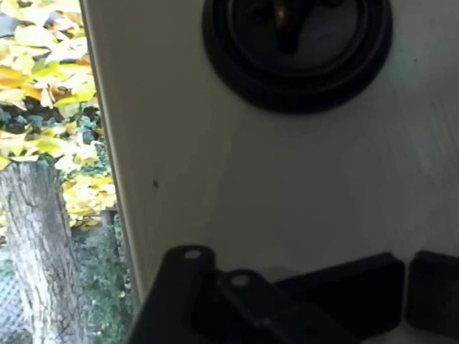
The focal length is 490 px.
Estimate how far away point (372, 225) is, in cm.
14.2
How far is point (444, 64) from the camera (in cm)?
15.3
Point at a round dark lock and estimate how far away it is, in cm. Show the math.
Location: (297, 9)
Endpoints: (202, 25), (391, 25)
Size in the image = 391 - 202 = 189 px
Real size: about 5.7 cm
Depth = focal length * real size / size in the image = 490 * 5.7 / 189 = 14.8 cm
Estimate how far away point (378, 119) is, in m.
0.15
